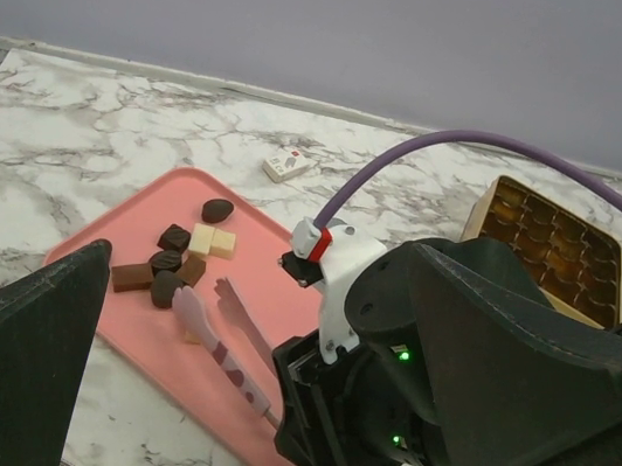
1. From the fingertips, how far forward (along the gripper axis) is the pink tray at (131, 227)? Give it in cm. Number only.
22.8
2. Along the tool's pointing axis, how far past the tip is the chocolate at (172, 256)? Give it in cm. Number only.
18.9
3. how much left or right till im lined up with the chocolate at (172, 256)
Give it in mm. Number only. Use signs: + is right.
-97
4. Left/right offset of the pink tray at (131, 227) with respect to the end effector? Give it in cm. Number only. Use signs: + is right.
-14.5
